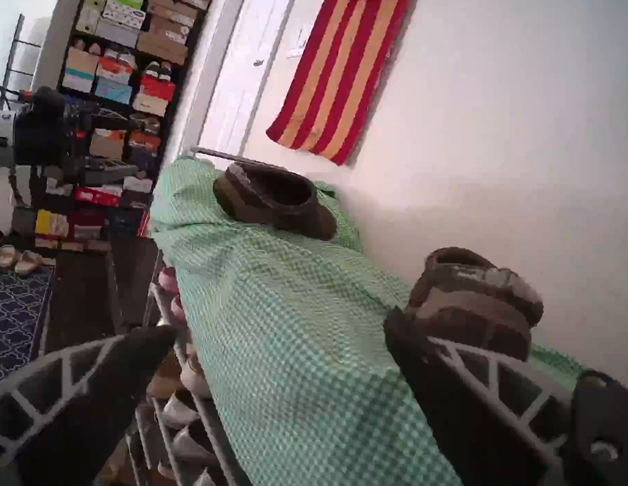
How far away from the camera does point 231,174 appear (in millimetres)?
428

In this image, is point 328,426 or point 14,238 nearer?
point 328,426

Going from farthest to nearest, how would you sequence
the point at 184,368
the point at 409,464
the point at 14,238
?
the point at 14,238 > the point at 184,368 > the point at 409,464

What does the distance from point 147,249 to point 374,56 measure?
1.645 m

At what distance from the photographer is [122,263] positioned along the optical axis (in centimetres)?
156.7

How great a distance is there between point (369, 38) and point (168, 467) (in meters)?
1.016

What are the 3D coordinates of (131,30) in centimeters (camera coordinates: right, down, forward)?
(-106.2, -127.2, 174.1)

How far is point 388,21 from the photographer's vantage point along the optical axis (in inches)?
27.64

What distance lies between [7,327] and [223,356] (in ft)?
5.290

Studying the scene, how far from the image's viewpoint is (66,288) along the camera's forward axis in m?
1.470

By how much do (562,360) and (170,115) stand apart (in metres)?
2.321

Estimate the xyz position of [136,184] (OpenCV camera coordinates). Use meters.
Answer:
(-1.192, -0.403, 2.119)

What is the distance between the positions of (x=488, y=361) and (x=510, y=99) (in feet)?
1.802

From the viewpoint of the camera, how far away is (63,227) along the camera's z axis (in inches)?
76.21

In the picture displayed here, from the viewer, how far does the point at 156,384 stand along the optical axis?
0.645m

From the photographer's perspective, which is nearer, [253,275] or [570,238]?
[253,275]

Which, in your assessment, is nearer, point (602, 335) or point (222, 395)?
point (222, 395)

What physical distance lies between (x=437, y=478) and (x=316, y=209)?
0.408 meters

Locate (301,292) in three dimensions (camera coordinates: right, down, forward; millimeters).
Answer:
(-11, 48, 322)

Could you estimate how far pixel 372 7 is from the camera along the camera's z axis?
0.748 m

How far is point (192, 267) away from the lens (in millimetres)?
427

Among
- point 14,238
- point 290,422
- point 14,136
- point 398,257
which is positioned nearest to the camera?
point 290,422

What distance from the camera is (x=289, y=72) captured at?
1.012 meters
